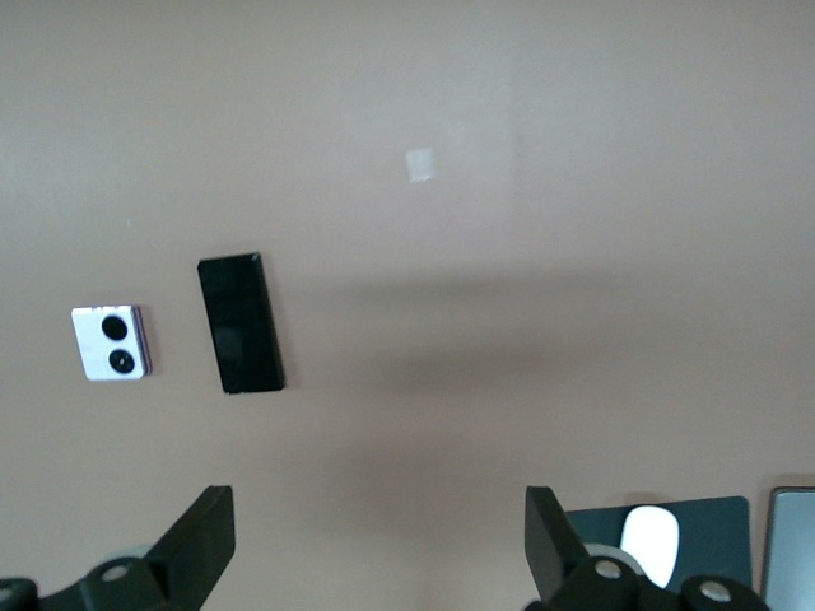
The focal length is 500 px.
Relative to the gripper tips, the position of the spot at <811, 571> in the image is lower.
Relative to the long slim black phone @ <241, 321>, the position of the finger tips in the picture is lower.
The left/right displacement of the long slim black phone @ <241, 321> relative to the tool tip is 0.18 metres left.
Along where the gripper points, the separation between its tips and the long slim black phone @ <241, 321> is 0.38 metres.
